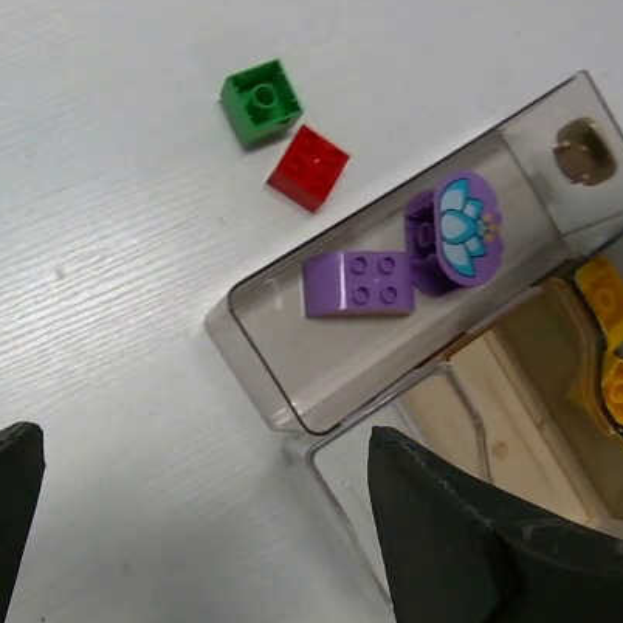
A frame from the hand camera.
Query: Tell me the sideways distance I'd have to cover to line up with the green brick located at (261,99). Reply in plain English.
Result: Lining my fingers up with the green brick located at (261,99) takes a sideways move of 2.4 cm to the right.
Query: my fingertips and the red brick located at (307,166): how far apart? Reply in plain English.
Result: The red brick located at (307,166) is located 21.9 cm from the end effector's fingertips.
Query: Relative to the TCP, is the lilac brick located at (360,282) off to the right?
Result: yep
Query: camera to the lilac brick located at (360,282) distance pls
Reply in plain English.
Result: Looking through the camera, the lilac brick located at (360,282) is about 32.1 cm away.
